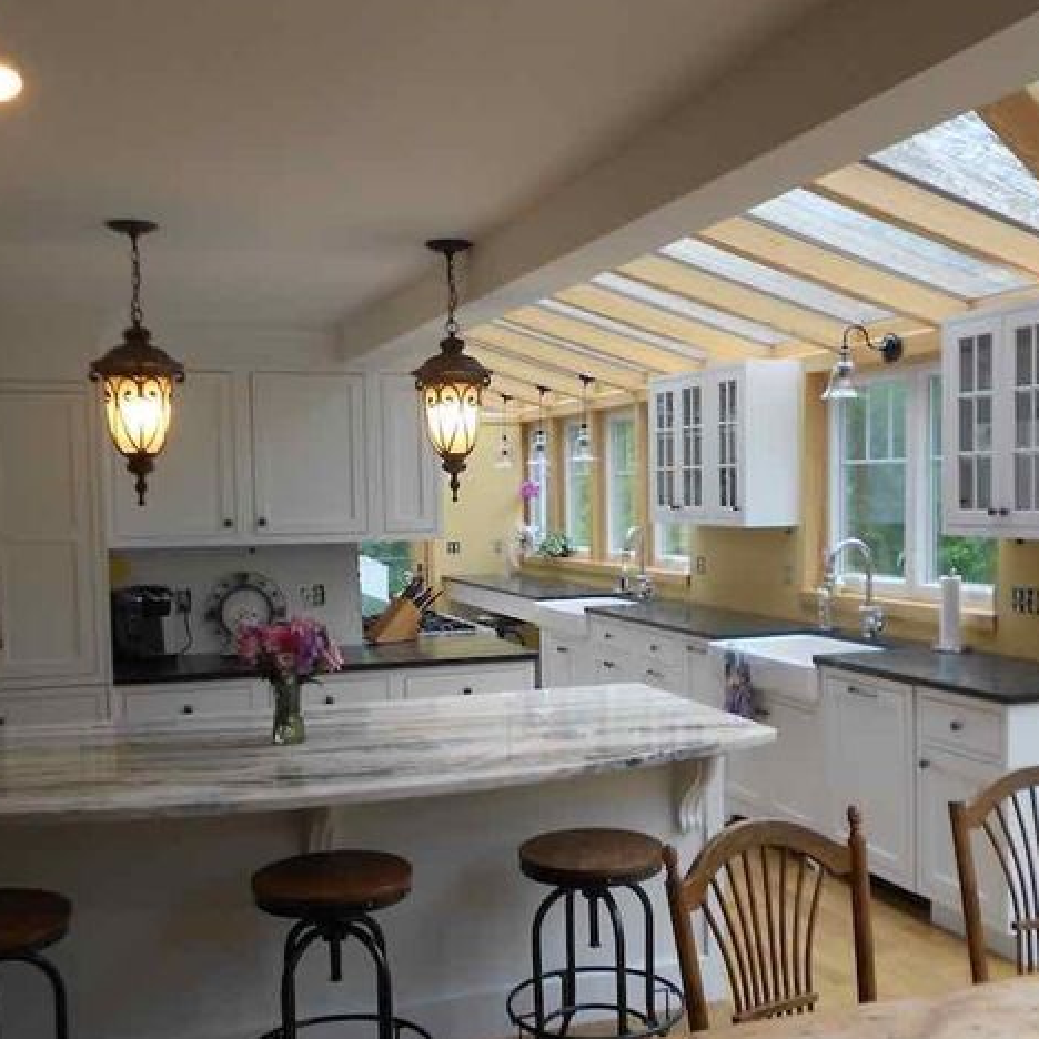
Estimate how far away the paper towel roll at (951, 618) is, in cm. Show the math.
Endpoints: (951, 575), (951, 652)
Real span ~ 30.0 cm
Span in the image = 652 - 575 = 77 px
Focal length ~ 1200 px
Depth = focal length * real span / span in the image = 1200 * 30.0 / 77 = 467.5 cm
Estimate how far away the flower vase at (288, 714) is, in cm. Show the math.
Endpoints: (288, 675), (288, 744)
Real span ~ 18.7 cm
Span in the image = 744 - 675 = 69 px
Depth = focal length * real span / span in the image = 1200 * 18.7 / 69 = 325.2 cm
